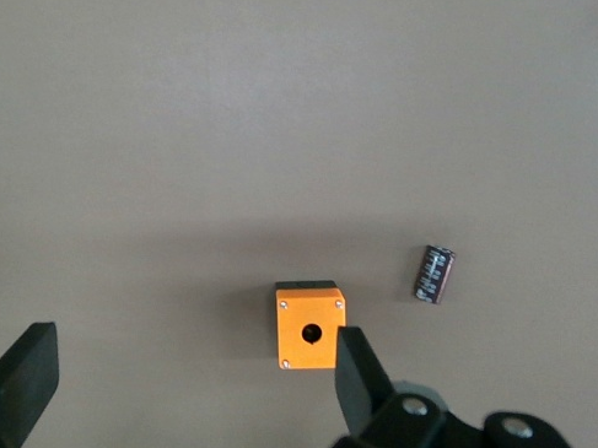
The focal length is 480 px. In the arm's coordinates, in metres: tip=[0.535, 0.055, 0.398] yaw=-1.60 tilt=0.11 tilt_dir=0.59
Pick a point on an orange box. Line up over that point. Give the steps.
Orange box: pixel (310, 325)
Spot straight below the gripper: (242, 206)
Gap right in the image ≈ 0.074 m
Gap up in the image ≈ -0.128 m
Image right, in the arm's axes = (cos(yaw), sin(yaw)) = (cos(-1.60), sin(-1.60)) = (-0.029, -1.000)
Image up, in the arm's axes = (-sin(yaw), cos(yaw)) = (1.000, -0.029)
Move = gap right × image right + gap up × image up = 0.074 × (-0.029, -1.000) + (-0.128) × (1.000, -0.029) = (-0.130, -0.070) m
Goal = tip + move = (0.535, 0.055) + (-0.130, -0.070) = (0.405, -0.015) m
Distance to move = √((-0.130)² + (-0.070)²) = 0.148 m
Lined up before the move (within 0.02 m)? 0.148 ≥ 0.02, so no
